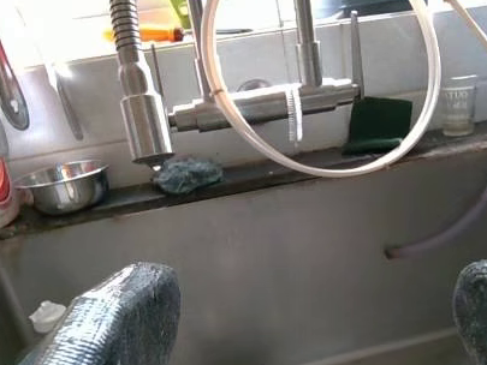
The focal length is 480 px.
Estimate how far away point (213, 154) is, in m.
0.48
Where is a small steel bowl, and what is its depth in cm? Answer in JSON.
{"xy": [69, 187], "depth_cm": 42.9}
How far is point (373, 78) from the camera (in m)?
0.50
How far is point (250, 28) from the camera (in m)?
0.48
